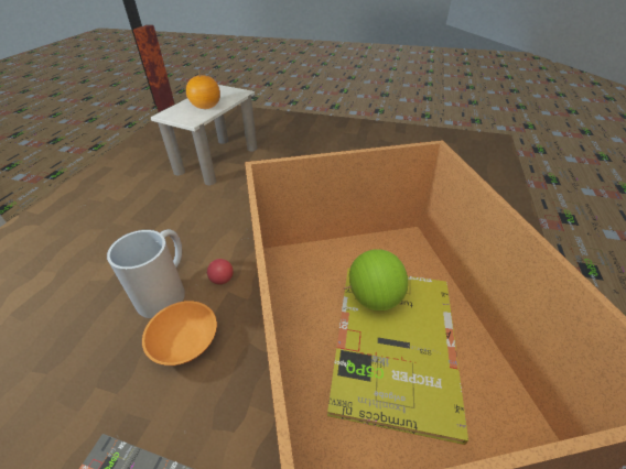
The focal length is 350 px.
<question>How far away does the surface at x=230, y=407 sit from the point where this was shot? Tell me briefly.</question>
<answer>The range from the camera to the surface at x=230, y=407 is 15.9 inches.</answer>
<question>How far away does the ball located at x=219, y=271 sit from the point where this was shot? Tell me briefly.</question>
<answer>The range from the camera to the ball located at x=219, y=271 is 20.2 inches.</answer>
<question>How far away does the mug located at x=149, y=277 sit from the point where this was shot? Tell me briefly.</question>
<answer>The range from the camera to the mug located at x=149, y=277 is 17.3 inches.</answer>
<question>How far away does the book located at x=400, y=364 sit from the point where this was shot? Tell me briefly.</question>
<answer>The range from the camera to the book located at x=400, y=364 is 16.8 inches.</answer>
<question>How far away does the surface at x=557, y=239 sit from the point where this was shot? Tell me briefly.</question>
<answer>The range from the camera to the surface at x=557, y=239 is 64.2 inches.</answer>
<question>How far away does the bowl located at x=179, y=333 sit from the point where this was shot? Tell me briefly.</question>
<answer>The range from the camera to the bowl located at x=179, y=333 is 18.5 inches.</answer>
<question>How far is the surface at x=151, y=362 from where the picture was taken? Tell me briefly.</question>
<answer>In camera coordinates, the surface at x=151, y=362 has a depth of 17.5 inches.</answer>
